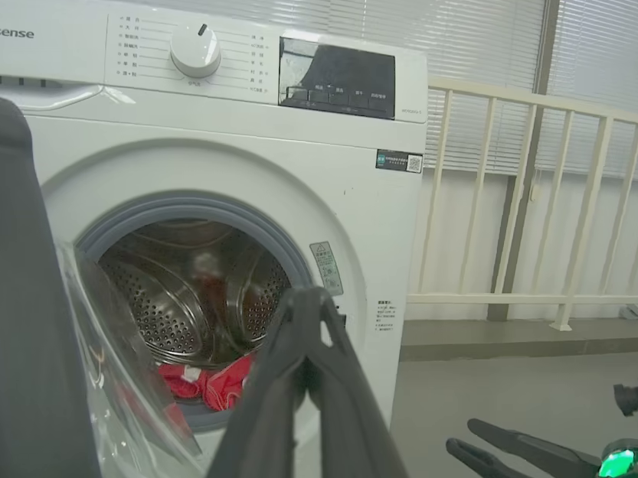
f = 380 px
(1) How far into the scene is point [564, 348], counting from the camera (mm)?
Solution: approximately 1484 mm
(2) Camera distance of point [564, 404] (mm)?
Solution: approximately 1146 mm
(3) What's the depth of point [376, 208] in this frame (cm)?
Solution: approximately 48.3 cm
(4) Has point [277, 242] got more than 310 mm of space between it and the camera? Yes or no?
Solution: yes
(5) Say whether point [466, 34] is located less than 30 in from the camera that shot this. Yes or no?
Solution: no
